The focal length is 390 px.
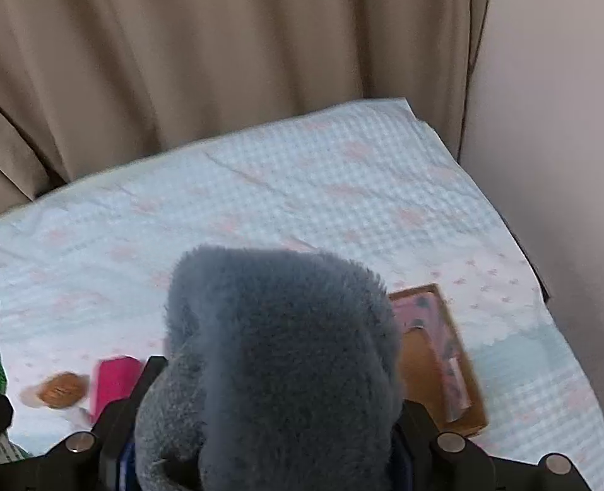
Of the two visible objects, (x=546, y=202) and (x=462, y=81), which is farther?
(x=462, y=81)

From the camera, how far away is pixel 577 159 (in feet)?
1.73

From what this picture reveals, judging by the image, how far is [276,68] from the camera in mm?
748

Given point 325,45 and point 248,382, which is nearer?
point 248,382

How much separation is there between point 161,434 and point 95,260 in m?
0.65

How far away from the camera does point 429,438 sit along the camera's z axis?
8.1cm

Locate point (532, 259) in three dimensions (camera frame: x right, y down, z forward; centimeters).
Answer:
(49.5, 2.5, 72.8)

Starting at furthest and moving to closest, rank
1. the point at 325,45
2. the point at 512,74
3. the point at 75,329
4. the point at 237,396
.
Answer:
the point at 325,45
the point at 512,74
the point at 75,329
the point at 237,396

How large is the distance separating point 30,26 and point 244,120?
0.51 metres

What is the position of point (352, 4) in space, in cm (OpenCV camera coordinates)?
(11.1, -48.0, 66.5)

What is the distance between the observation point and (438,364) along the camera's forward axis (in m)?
0.43

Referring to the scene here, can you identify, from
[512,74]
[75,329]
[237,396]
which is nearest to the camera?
[237,396]

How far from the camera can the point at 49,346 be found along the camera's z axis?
0.53 meters

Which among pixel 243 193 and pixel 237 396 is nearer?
pixel 237 396

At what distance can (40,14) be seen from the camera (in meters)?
0.50

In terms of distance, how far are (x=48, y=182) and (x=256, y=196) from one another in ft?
1.91

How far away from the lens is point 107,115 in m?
0.74

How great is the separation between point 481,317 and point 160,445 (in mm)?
505

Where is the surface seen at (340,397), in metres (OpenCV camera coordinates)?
(0.009, 0.032, 0.077)

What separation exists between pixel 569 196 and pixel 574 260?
117 mm

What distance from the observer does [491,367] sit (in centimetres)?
44.3

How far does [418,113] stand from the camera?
89.7cm

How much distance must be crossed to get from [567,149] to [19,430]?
3.308ft
